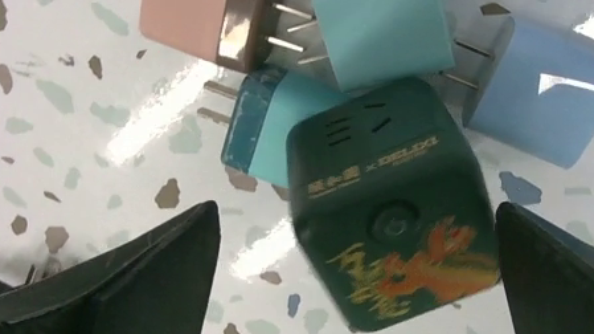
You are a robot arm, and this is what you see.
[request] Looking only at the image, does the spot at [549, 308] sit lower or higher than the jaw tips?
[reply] In the image, the spot at [549, 308] appears lower than the jaw tips.
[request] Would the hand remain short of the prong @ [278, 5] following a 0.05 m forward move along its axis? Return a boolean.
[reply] True
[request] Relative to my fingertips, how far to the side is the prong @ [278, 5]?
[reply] Estimate: 30 mm to the left.
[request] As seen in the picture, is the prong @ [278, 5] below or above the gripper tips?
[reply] The prong @ [278, 5] appears above the gripper tips in the picture.
